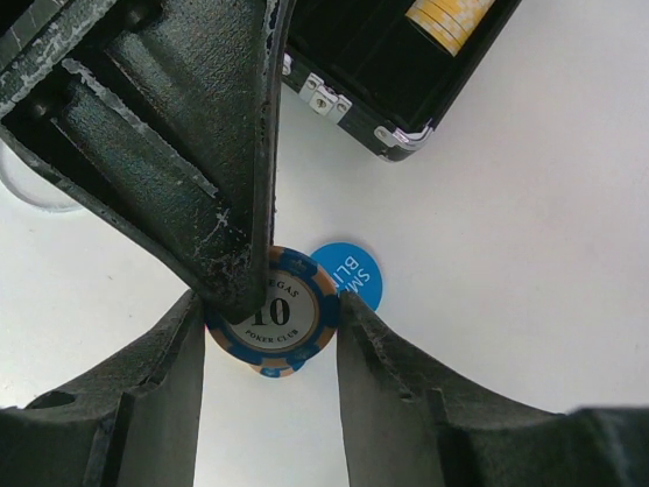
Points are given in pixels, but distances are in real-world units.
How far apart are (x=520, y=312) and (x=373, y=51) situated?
18.6 centimetres

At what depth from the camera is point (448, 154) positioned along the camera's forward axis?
333 millimetres

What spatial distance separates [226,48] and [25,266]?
207 millimetres

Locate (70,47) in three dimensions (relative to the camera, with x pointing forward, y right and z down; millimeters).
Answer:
(91, -48, -37)

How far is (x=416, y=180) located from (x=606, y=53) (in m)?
0.19

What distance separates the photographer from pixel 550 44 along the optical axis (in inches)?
14.61

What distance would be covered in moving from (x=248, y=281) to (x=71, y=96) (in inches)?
2.36

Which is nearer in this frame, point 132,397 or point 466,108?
point 132,397

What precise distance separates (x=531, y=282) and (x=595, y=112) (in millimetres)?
138

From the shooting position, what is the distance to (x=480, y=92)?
347 mm

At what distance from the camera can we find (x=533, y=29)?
1.209ft

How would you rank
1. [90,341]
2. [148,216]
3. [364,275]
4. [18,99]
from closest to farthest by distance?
[18,99] < [148,216] < [90,341] < [364,275]

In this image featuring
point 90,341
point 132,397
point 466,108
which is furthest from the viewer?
point 466,108

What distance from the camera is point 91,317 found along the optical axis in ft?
0.84

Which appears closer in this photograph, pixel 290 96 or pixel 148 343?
pixel 148 343

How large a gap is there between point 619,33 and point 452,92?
187 mm

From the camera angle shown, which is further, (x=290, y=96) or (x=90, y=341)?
(x=290, y=96)

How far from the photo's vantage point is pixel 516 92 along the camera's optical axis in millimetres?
356

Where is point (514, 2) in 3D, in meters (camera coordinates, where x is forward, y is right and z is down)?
(0.319, 0.116, -0.149)

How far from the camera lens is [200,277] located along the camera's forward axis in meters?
0.13

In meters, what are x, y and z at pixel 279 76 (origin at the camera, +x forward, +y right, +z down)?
(0.107, -0.010, -0.036)

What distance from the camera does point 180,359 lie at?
0.09 metres

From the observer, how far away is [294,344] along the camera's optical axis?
0.14 meters
